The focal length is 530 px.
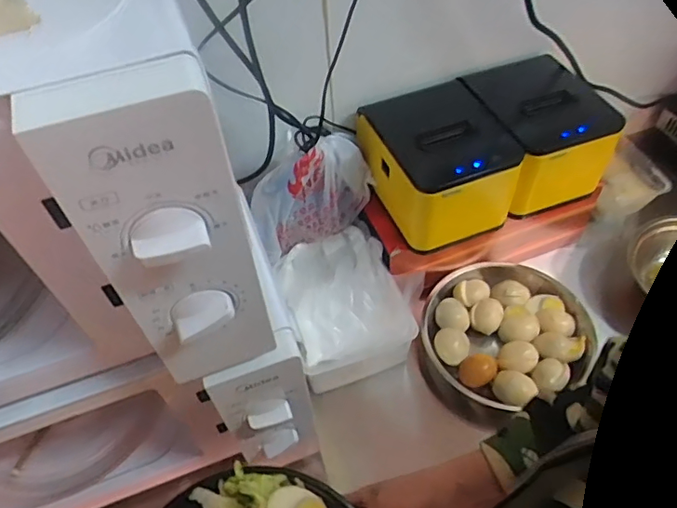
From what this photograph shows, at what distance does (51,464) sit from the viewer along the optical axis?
1.911 ft

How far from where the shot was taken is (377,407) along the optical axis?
28.83 inches

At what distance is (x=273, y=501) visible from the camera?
41.3cm

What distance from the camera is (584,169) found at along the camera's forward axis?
64.0cm

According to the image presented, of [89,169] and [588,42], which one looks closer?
[89,169]

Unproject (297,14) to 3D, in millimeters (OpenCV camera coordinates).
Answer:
(-45, -262, 582)

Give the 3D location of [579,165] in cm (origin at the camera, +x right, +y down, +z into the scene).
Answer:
(28.6, -10.5, 63.1)

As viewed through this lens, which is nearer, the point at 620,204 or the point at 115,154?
the point at 115,154

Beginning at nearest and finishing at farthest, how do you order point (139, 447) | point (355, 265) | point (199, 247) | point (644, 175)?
1. point (199, 247)
2. point (139, 447)
3. point (355, 265)
4. point (644, 175)

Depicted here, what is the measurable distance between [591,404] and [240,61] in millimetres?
438

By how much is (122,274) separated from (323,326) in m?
0.411

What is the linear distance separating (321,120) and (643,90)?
56.1 centimetres

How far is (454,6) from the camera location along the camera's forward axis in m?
0.693

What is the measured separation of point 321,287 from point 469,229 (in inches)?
8.13

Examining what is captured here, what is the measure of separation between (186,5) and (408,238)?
1.129 feet

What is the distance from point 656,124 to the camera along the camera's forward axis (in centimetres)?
92.8

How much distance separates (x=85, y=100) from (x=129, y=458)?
487 mm

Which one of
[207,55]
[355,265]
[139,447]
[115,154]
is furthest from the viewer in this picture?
[355,265]

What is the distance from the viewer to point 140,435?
1.949 ft

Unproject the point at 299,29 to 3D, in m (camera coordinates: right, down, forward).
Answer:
(-0.043, -0.253, 0.600)

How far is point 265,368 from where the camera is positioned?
0.426 meters

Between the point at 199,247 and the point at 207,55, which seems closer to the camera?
the point at 199,247

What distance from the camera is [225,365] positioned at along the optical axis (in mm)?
403
